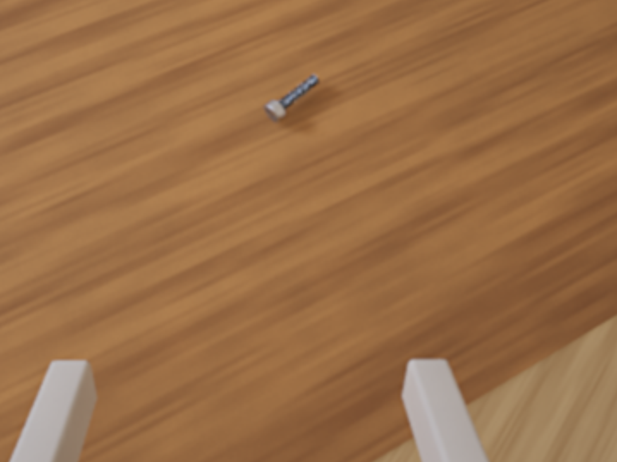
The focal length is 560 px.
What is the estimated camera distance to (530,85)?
0.259 meters

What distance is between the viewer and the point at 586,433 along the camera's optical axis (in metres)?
0.222

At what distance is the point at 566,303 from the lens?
0.767ft

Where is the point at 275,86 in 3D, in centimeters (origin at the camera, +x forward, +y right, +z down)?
(23.8, -1.5, -6.3)

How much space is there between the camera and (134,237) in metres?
0.211

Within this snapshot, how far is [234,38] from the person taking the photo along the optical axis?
241 millimetres

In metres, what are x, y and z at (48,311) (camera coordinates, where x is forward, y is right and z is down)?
(0.199, -0.096, 0.030)

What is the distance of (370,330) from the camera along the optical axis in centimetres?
21.7

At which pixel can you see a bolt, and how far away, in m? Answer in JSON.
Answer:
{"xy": [287, 100], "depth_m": 0.230}

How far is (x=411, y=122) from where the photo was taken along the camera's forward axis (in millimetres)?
244

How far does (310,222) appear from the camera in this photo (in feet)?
0.737
